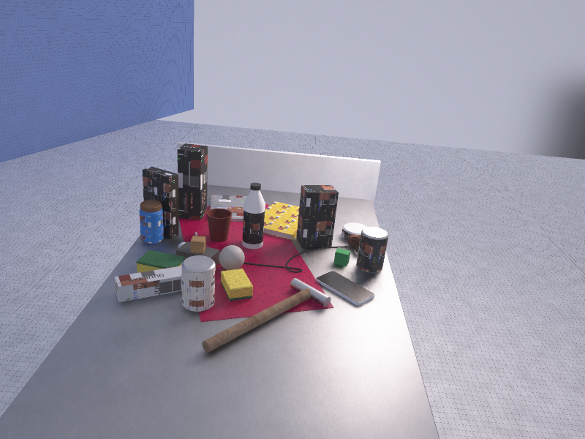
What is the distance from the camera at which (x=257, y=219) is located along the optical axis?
1.373 metres

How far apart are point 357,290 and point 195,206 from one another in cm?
60.0

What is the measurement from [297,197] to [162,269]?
740mm

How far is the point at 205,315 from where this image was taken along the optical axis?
3.598ft

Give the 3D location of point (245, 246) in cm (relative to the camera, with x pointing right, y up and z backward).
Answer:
(-13.7, -7.7, -141.3)

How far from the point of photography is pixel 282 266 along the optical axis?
1320 mm

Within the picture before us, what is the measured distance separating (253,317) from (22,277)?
195.7cm

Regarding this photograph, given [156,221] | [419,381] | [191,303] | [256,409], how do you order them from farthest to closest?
1. [156,221]
2. [191,303]
3. [419,381]
4. [256,409]

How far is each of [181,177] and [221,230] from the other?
0.230 m

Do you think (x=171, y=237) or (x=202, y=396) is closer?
(x=202, y=396)

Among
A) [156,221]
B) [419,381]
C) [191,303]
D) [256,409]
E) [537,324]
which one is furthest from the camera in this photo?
[537,324]

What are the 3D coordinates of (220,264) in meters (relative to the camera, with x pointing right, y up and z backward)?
(-0.194, -0.121, -1.312)

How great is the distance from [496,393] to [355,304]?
1205mm

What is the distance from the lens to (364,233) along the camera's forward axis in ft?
4.307

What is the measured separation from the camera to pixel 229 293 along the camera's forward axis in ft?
3.776

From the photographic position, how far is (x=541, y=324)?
2518mm

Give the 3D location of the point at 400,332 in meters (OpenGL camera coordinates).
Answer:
(0.244, -0.255, -1.102)

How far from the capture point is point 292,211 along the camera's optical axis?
1.638 metres

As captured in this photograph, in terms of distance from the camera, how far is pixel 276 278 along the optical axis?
127.0 cm

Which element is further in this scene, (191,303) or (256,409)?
(191,303)

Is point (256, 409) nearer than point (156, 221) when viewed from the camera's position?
Yes

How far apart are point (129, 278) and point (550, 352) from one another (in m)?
2.044

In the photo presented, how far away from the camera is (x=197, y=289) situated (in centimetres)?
107.7
